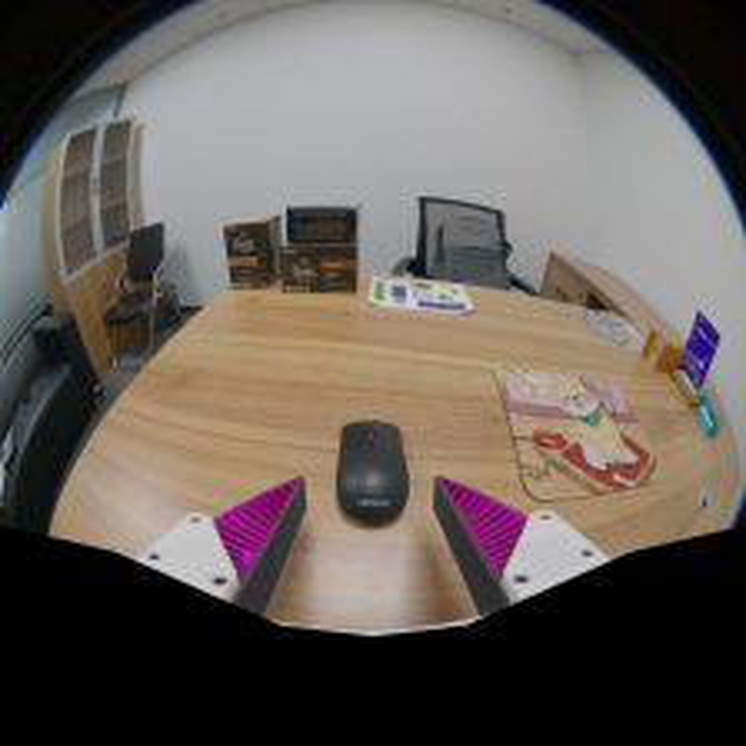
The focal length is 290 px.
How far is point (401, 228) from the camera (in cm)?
153.4
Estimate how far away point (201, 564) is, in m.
0.064
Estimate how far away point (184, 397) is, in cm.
30.8
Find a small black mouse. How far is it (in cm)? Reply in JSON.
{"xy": [371, 471], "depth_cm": 22.2}
